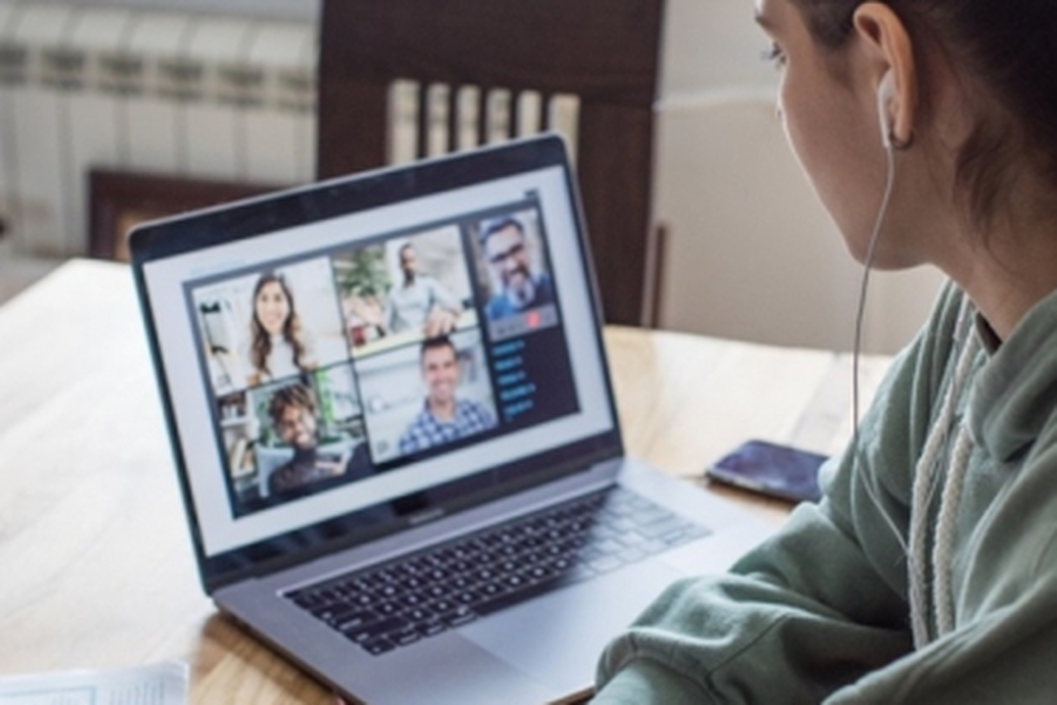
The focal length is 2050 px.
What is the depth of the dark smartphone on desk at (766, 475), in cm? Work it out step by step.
Endpoints: (708, 468), (819, 496)
True size ≈ 8.5 cm
Size in the image = sqrt((819 - 708)^2 + (496 - 468)^2) = 114 px
Distance from the camera = focal length * true size / size in the image = 2050 * 8.5 / 114 = 152.9 cm
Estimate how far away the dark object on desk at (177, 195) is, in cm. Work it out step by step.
Endpoints: (86, 174), (277, 188)
True size ≈ 26.4 cm
Size in the image = sqrt((277 - 86)^2 + (188 - 174)^2) = 192 px
Distance from the camera = focal length * true size / size in the image = 2050 * 26.4 / 192 = 281.9 cm
